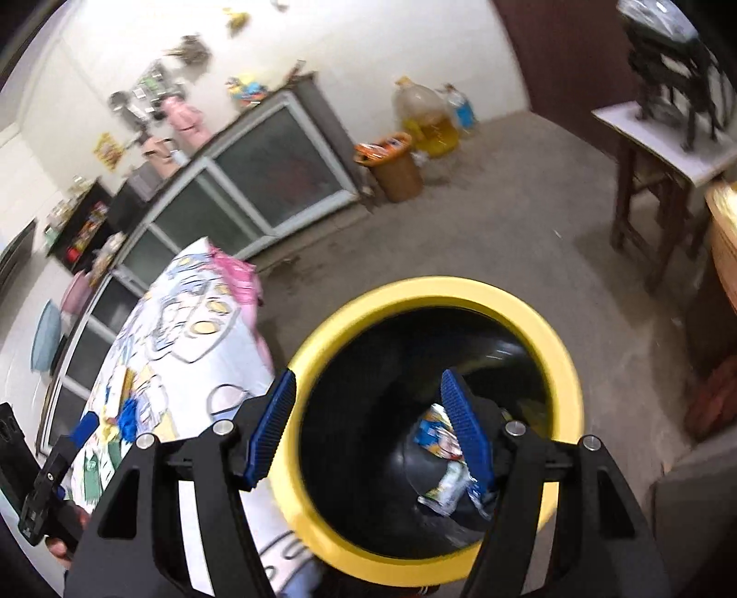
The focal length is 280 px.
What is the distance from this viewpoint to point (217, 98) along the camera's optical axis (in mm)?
1196

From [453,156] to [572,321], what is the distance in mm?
1108

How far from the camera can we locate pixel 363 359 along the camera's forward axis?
31.1cm

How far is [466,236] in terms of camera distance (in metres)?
0.962

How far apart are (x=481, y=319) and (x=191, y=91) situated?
1.950 metres

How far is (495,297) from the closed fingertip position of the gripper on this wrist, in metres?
0.149

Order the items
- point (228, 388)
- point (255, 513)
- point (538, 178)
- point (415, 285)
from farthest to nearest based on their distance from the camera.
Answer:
point (538, 178), point (228, 388), point (415, 285), point (255, 513)

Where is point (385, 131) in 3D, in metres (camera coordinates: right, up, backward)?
(0.098, 1.015, -1.497)

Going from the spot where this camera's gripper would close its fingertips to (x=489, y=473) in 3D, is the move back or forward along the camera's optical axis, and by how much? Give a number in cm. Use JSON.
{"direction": "back", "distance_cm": 7.0}

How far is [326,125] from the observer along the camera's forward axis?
1.073 m

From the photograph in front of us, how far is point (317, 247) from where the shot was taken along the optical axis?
1.386 meters

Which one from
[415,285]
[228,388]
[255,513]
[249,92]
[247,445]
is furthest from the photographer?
[249,92]

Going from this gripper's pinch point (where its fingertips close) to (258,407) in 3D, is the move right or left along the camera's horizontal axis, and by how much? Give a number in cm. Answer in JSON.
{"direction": "left", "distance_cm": 3.8}

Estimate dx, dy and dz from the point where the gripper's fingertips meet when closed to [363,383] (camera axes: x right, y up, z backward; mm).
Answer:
(-7, -61, -187)

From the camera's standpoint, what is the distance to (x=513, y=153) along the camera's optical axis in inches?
44.34

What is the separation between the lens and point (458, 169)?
1.235 meters

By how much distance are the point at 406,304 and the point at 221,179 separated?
1.221 m

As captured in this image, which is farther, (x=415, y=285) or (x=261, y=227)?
(x=261, y=227)

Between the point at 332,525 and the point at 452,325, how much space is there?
0.737ft

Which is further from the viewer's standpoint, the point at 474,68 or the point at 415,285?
the point at 474,68

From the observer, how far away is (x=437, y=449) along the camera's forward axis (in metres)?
0.294

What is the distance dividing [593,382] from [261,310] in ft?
4.357

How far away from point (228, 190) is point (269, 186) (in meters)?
0.204

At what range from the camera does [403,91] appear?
1.189 m

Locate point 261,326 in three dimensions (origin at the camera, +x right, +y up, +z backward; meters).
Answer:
(-0.487, -0.124, -1.221)

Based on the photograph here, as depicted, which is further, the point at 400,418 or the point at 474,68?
the point at 474,68

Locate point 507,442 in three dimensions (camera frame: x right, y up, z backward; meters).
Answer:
(0.040, -0.041, -0.067)
